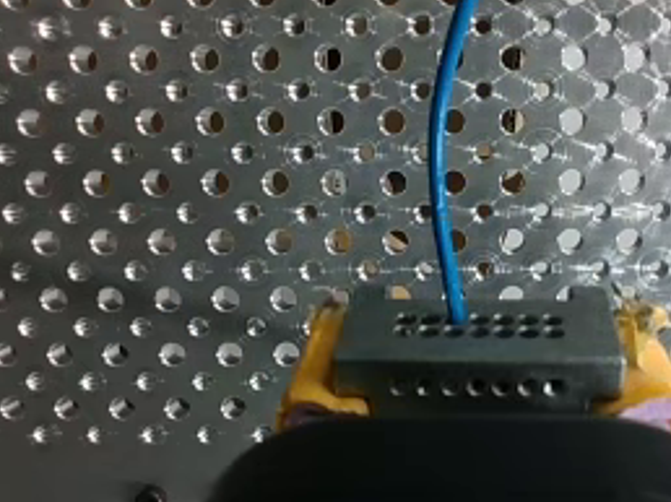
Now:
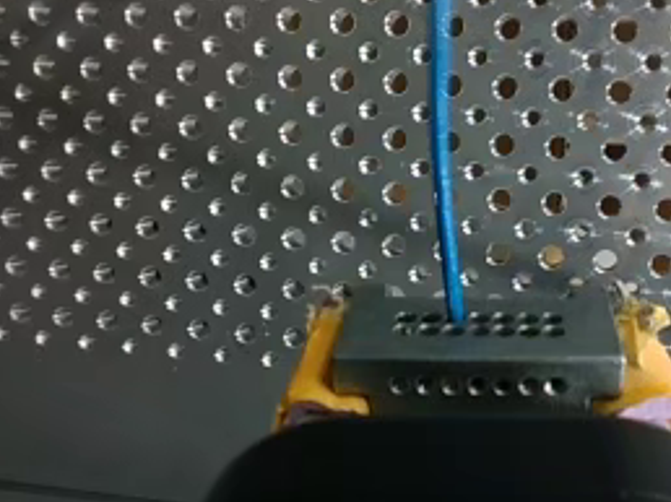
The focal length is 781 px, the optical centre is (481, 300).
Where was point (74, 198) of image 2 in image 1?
out of view
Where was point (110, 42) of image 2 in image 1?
out of view
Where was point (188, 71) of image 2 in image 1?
out of view
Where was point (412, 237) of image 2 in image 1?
[75, 288]
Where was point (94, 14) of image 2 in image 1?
out of view
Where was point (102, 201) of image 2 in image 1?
out of view
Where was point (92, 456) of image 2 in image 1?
out of view
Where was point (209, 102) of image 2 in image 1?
out of view
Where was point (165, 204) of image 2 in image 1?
out of view
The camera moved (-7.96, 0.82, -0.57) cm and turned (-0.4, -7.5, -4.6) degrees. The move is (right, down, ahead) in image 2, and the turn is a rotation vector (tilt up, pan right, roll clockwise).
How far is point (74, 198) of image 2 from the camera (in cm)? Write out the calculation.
In image 1: out of view, so can't triangulate
Depth ≈ 32.2 cm
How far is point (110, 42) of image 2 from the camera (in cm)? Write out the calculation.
In image 1: out of view, so can't triangulate
Depth ≈ 30.4 cm
